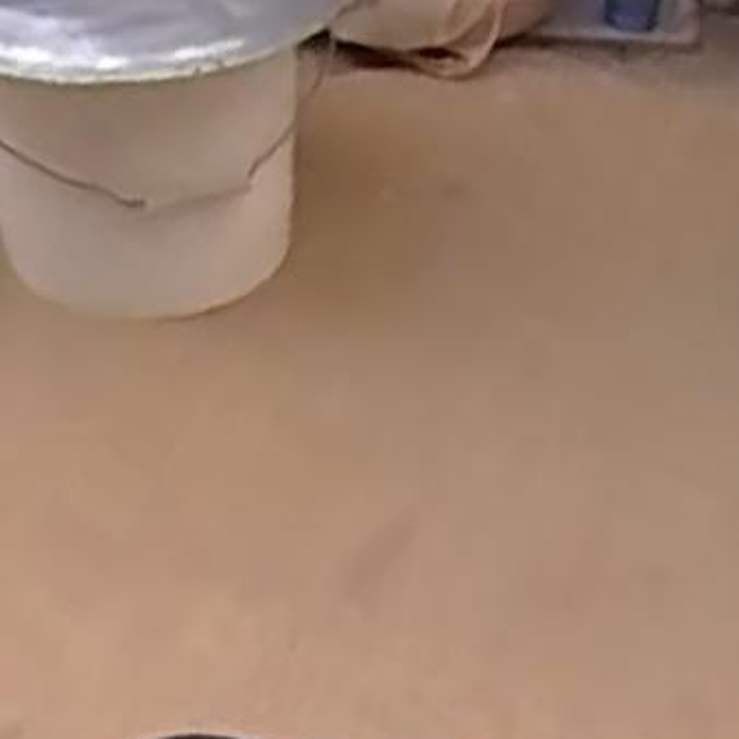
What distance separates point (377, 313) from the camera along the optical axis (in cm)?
133.2

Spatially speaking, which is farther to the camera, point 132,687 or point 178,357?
point 178,357

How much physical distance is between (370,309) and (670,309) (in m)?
0.26

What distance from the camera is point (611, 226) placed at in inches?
55.03

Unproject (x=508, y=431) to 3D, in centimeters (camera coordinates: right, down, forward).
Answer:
(11.2, 5.0, 122.8)

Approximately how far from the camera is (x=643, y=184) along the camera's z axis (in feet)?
4.62

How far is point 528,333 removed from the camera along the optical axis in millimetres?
1310

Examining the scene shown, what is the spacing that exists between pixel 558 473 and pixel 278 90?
383 millimetres

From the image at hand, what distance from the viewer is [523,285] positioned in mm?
1357

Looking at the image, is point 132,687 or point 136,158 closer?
point 132,687

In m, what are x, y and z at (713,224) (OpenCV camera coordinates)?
(0.300, -0.126, 1.329)

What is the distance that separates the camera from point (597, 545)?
3.620ft

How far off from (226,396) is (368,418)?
0.11 metres

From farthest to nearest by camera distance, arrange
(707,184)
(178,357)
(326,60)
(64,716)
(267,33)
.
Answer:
(326,60) → (707,184) → (178,357) → (267,33) → (64,716)

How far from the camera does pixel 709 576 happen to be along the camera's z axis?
1059 millimetres

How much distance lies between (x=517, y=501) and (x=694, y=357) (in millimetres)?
216

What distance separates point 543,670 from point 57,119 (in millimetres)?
528

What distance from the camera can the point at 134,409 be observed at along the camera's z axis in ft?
3.87

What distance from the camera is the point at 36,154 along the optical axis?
1.15 meters

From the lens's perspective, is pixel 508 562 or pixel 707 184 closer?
pixel 508 562

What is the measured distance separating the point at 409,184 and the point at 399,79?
0.668ft

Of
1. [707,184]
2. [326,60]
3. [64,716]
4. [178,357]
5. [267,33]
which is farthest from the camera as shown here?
[326,60]

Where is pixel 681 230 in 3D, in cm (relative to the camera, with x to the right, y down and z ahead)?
(27.3, -12.2, 134.1)
